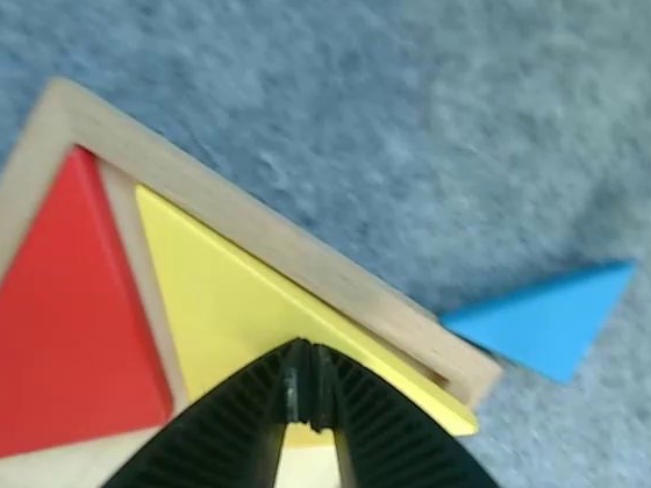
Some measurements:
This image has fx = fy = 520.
- Looking at this photo, is the surface at [359, 431] farther from the camera than the yellow triangle at [221, 296]?
- Nope
- Is the separation between the light blue triangle at [546, 318] and the camera under 0.2m?
- Yep
- Between the yellow triangle at [221, 296] and the light blue triangle at [546, 318], what's the distance? I need it in m. Tell me briefly.
- Straight line: 0.076m.
- Check whether the distance from the camera to the surface at [526, 400] is below 0.091m.
- Nope
- Is the separation between the surface at [365, 407] and the camera under 0.076m?
- Nope
- distance from the surface at [359, 431] to the surface at [430, 80]? I need it in m. Tell me briefly.
- Around 0.077m.
